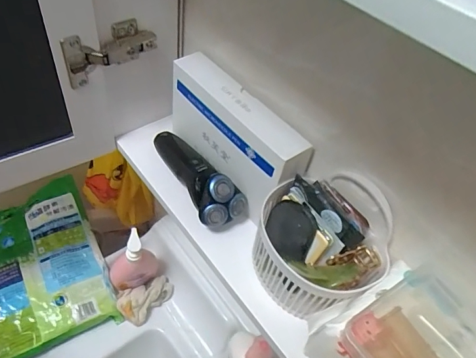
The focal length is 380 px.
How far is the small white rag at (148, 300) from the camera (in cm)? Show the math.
Opposite edges: (123, 317), (165, 275)
True size ≈ 11.2 cm
Size in pixels = √((165 − 123)² + (317 − 275)²) = 59 px
Distance from the camera = focal length × true size / size in pixels = 380 × 11.2 / 59 = 72.1 cm
